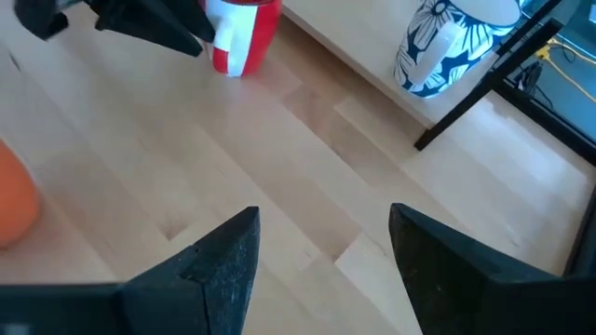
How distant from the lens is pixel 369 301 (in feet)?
0.890

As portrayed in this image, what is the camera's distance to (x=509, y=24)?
257mm

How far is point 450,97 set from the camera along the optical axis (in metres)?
0.342

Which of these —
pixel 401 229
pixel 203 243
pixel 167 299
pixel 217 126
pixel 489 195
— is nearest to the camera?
pixel 167 299

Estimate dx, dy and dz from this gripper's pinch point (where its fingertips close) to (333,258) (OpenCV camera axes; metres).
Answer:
(0.023, 0.066, 0.175)

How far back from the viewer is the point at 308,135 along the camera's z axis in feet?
1.134

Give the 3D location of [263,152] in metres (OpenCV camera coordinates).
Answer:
(-0.037, -0.017, 0.322)

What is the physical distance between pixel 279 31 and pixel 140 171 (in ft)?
0.880

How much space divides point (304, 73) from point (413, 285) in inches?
13.48

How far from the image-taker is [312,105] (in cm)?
36.8

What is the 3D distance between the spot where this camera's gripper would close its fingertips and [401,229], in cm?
2.6

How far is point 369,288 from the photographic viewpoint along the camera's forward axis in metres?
0.277

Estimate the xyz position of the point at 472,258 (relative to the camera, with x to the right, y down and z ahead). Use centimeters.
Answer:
(3.9, 2.0, 6.6)

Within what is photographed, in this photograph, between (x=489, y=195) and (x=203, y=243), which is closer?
(x=203, y=243)

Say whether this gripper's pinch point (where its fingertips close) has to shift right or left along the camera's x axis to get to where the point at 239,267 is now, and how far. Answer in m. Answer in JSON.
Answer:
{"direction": "left", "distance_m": 0.026}

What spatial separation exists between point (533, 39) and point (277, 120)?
0.237 m

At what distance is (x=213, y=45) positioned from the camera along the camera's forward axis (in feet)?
1.001

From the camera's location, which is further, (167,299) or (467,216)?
(467,216)

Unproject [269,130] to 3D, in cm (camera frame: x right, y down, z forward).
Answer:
(-3.1, -4.1, 33.7)

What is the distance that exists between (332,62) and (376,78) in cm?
8.6

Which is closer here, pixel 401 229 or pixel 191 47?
pixel 401 229

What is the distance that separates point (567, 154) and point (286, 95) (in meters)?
0.406

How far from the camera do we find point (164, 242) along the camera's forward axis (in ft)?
0.847

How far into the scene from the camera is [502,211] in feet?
1.155

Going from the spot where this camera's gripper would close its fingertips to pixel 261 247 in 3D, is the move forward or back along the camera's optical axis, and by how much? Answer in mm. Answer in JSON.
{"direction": "forward", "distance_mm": 165}

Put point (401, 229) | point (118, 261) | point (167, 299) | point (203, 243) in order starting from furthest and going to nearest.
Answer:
1. point (118, 261)
2. point (401, 229)
3. point (203, 243)
4. point (167, 299)

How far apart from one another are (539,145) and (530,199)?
0.331ft
